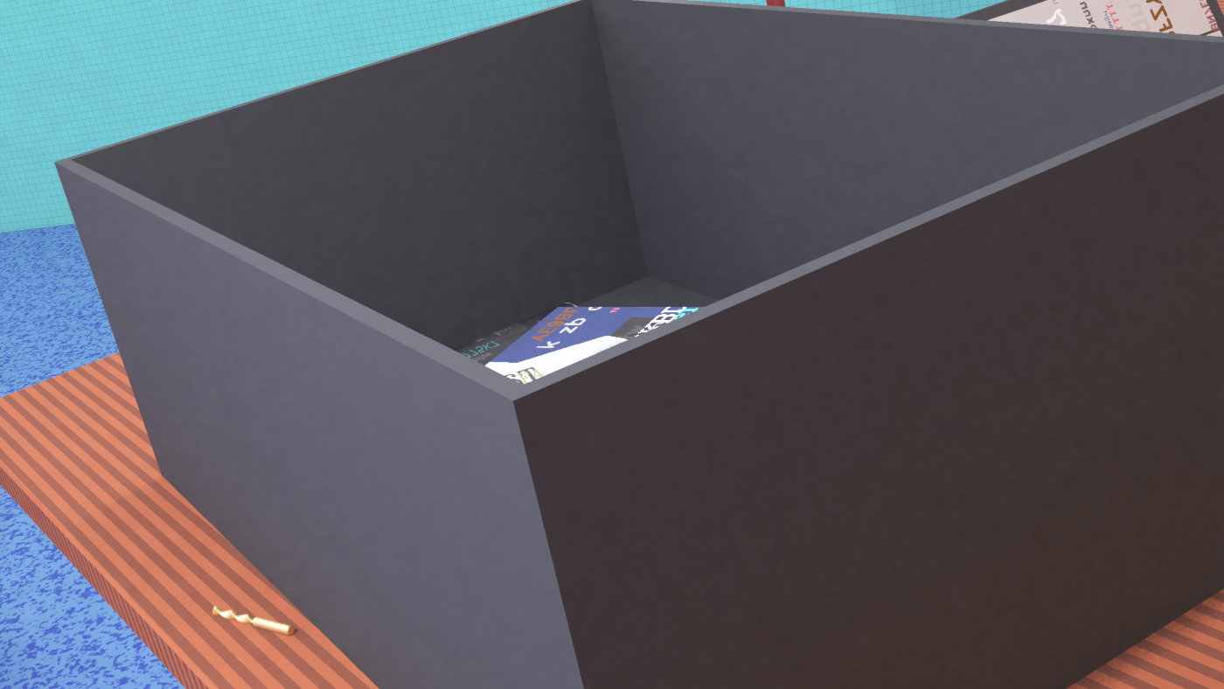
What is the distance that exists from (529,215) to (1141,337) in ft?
1.952

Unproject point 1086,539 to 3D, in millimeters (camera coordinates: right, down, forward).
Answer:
(192, 79, 646)

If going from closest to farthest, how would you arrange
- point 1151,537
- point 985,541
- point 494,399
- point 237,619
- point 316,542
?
point 494,399 < point 985,541 < point 1151,537 < point 316,542 < point 237,619

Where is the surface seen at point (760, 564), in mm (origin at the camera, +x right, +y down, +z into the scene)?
(52, 77, 556)

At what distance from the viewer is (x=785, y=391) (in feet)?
1.787

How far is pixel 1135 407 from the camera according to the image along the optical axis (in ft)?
2.112

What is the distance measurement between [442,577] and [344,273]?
0.511 m

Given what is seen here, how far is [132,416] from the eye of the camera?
3.863 feet

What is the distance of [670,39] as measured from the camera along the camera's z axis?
107.7 cm

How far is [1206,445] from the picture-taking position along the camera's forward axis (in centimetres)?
67.3

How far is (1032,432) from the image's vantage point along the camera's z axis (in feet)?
2.017

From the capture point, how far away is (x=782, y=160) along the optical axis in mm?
1017

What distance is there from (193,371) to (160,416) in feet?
0.473

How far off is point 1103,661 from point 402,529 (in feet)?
0.978

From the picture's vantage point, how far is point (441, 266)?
1.130m

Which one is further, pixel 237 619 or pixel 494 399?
pixel 237 619

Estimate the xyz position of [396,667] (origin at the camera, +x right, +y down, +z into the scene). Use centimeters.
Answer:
(-9.8, 14.7, 72.4)

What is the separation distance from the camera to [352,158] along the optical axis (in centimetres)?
107.6

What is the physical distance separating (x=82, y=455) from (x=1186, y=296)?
0.779 m

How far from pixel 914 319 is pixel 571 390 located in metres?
0.142

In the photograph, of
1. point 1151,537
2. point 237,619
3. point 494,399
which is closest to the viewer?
point 494,399

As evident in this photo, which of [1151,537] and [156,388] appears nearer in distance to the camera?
[1151,537]

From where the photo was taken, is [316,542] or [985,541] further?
[316,542]
